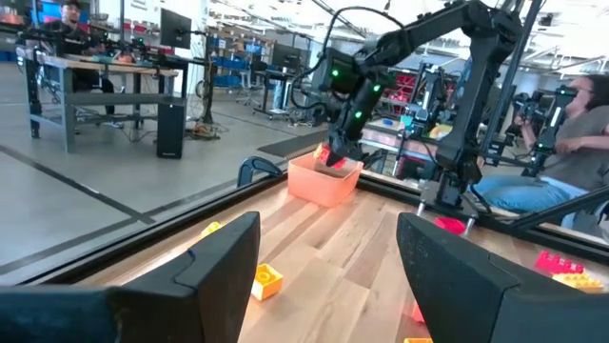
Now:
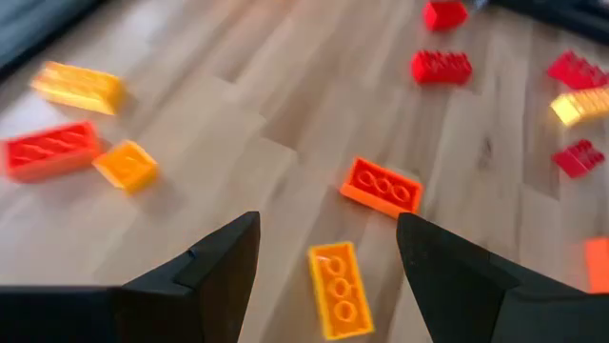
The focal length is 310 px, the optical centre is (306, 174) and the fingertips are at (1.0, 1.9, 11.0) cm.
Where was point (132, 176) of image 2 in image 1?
[266, 282]
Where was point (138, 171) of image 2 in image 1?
[269, 281]
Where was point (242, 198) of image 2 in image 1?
[340, 313]
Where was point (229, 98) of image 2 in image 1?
[317, 256]
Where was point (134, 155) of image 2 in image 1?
[268, 271]
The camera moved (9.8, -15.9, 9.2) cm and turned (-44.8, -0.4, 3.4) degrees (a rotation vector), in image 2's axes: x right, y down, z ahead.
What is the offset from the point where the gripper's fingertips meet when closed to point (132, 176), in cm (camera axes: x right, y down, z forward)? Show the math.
Same point in image 1: (266, 282)
Lens distortion: small
Without the rotation = (266, 282) rotated by (44.8, 0.4, -3.4) degrees = (266, 28)
Shift in y = 28 − 176 = -148 px
Pixels from centre = 28 − 174 = -146 px
Depth = (focal length × move down − pixels from centre × move ahead) / shift = (310 × (-15.9) − (-146) × 9.2) / (-148) = (-4929 − (-1343.2)) / (-148) = -3585.8 / (-148) = 24.2 cm
Right of the camera ≈ -13.7 cm
Down from the camera ≈ 0.2 cm
Offset = (right, down, depth) − fingertips = (-13.7, 0.2, 24.2) − (1.0, 1.9, 11.0) = (-14.7, -1.7, 13.2) cm
Would the fingertips close on that exact spot? no
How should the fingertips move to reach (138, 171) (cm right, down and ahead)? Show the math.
Same point in image 1: (269, 281)
Lens distortion: small
Without the rotation = (269, 281) rotated by (44.8, 0.4, -3.4) degrees = (269, 27)
Shift in y = 27 − 171 = -144 px
Pixels from centre = 27 − 174 = -147 px
Depth = (focal length × move down − pixels from centre × move ahead) / shift = (310 × (-15.9) − (-147) × 9.2) / (-144) = (-4929 − (-1352.4)) / (-144) = -3576.6 / (-144) = 24.8 cm
Right of the camera ≈ -13.6 cm
Down from the camera ≈ -0.2 cm
Offset = (right, down, depth) − fingertips = (-13.6, -0.2, 24.8) − (1.0, 1.9, 11.0) = (-14.6, -2.1, 13.8) cm
Would the fingertips close on that exact spot? no
